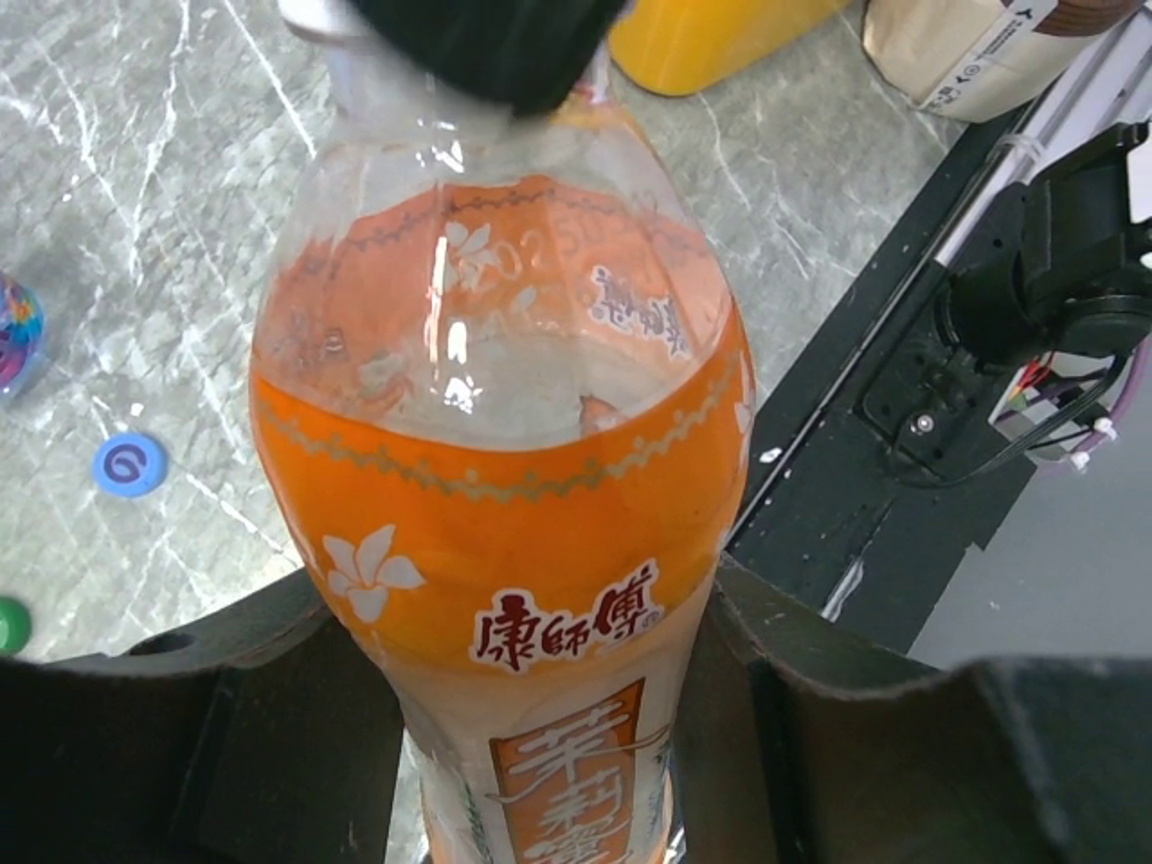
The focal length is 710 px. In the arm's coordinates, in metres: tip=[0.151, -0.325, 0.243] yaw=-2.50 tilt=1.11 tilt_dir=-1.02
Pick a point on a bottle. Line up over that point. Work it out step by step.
Bottle: pixel (506, 391)
Where the gripper would land: (545, 520)
Gap right in the picture ~ -0.016 m
Gap up in the picture ~ 0.002 m
Picture right, in the arm's axes = (cos(yaw), sin(yaw)) = (cos(-2.50), sin(-2.50)) = (-0.801, -0.598)
Picture up, in the arm's axes = (-sin(yaw), cos(yaw)) = (0.598, -0.801)
Move = gap right * picture right + gap up * picture up = -0.016 * (-0.801, -0.598) + 0.002 * (0.598, -0.801) = (0.014, 0.008) m
Goal = tip + move = (0.151, -0.325) + (0.014, 0.008) = (0.165, -0.317) m
Length of the move = sqrt(0.014**2 + 0.008**2) = 0.016 m
Already lined up (within 0.02 m)? 0.016 < 0.02, so yes
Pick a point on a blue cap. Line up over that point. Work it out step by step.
Blue cap: pixel (130, 467)
Where the gripper would land: (545, 520)
Gap right in the picture ~ -0.176 m
Gap up in the picture ~ 0.040 m
Picture right, in the arm's axes = (cos(yaw), sin(yaw)) = (cos(-2.50), sin(-2.50)) = (-0.801, -0.598)
Picture up, in the arm's axes = (-sin(yaw), cos(yaw)) = (0.598, -0.801)
Move = gap right * picture right + gap up * picture up = -0.176 * (-0.801, -0.598) + 0.040 * (0.598, -0.801) = (0.165, 0.073) m
Goal = tip + move = (0.151, -0.325) + (0.165, 0.073) = (0.316, -0.252) m
Length of the move = sqrt(0.165**2 + 0.073**2) = 0.180 m
Already lined up (within 0.02 m)? 0.180 >= 0.02, so no
